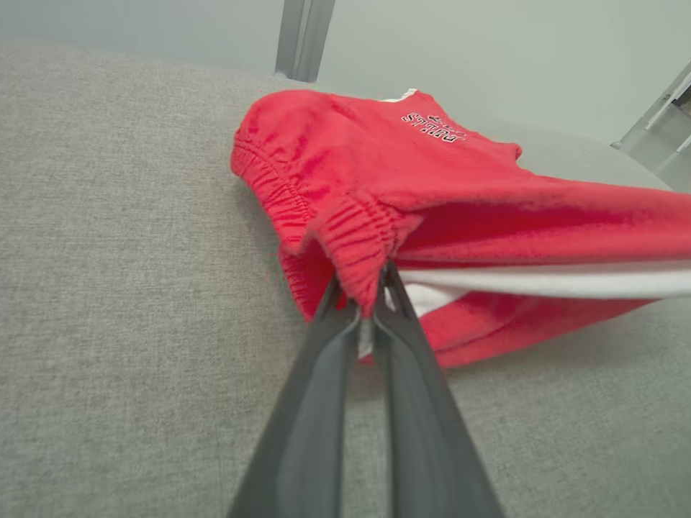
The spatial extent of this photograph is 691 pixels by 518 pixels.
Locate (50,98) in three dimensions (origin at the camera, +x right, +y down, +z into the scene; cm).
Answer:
(-19.7, -10.8, 22.9)

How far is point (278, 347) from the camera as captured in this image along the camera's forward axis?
165mm

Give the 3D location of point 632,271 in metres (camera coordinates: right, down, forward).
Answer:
(0.098, 0.004, 0.117)

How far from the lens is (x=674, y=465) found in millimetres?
192

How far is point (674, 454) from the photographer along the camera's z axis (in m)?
0.197

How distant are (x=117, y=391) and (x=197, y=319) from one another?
0.040 m

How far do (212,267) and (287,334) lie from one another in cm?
5.2

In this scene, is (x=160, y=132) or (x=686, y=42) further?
(x=686, y=42)

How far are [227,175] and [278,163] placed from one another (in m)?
0.056

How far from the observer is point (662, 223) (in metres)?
0.121

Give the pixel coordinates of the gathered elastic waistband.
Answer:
(355, 238)

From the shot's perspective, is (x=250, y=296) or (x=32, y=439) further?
(x=250, y=296)

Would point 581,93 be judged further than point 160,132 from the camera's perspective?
Yes

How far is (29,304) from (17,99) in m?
0.164

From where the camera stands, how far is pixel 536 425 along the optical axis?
18.0cm

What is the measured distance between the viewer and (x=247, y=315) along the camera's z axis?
0.559 feet

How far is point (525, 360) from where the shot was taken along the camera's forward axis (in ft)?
0.658

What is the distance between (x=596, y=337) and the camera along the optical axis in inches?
9.01
